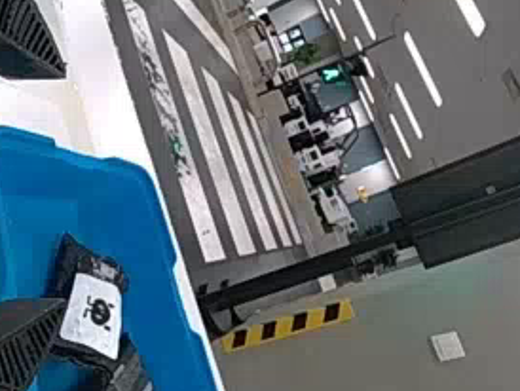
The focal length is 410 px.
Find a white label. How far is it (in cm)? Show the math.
Position in the image: (90, 325)
Opposite edges: (88, 346), (105, 282)
Span in the image = √((105 - 88)² + (346 - 282)²) = 66 px
Physical span ≈ 5.8 cm
Depth = focal length × physical span / span in the image = 410 × 5.8 / 66 = 36.0 cm
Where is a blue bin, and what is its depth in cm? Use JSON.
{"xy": [42, 192], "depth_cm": 41.1}
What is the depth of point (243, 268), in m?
3.392
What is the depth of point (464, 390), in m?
2.009
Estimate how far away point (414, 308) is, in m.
2.123
